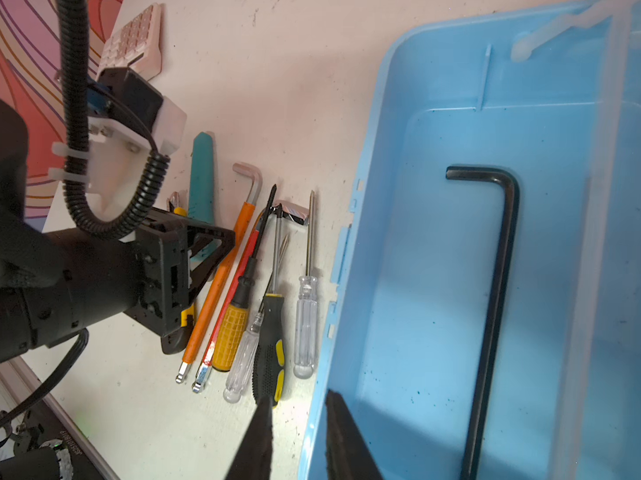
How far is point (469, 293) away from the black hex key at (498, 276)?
20 millimeters.
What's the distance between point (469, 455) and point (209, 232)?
227 millimeters.
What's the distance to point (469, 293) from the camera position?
207 millimeters.
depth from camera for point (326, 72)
287 millimeters.
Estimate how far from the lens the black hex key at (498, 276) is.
199 millimeters.
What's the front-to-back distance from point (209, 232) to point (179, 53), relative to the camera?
147 millimeters.
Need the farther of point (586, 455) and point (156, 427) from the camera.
Point (156, 427).
